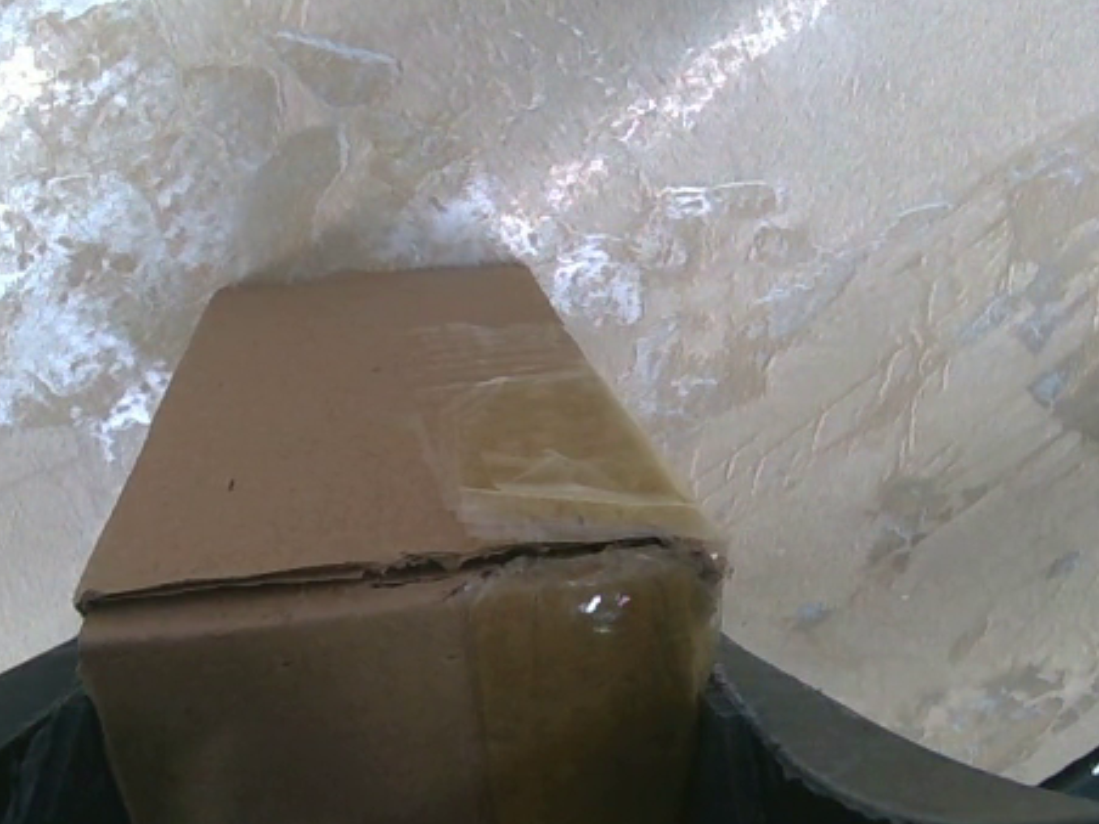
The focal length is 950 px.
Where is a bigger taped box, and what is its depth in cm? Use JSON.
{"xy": [399, 599], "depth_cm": 8.7}
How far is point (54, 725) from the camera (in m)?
0.081
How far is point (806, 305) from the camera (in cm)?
19.8
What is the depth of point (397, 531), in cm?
9.2
